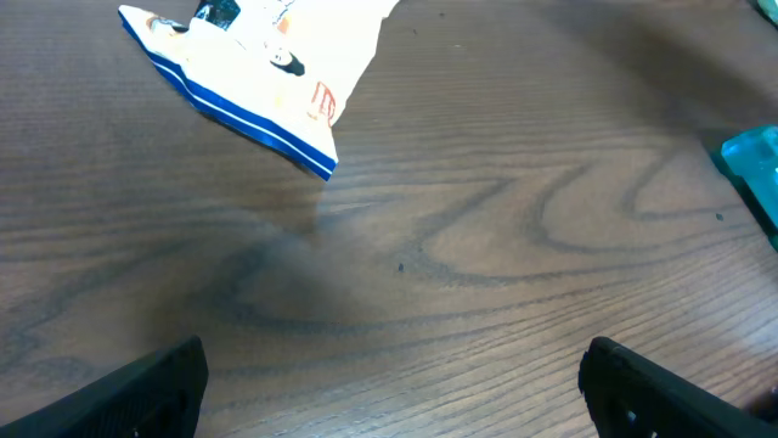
In the wrist camera view, aligning the jaws with the snack bag at column 265, row 60 takes a move of 2.4 inches left and 2.3 inches up.
Relative to the camera, the snack bag at column 265, row 60 sits at a depth of 7.4 inches.
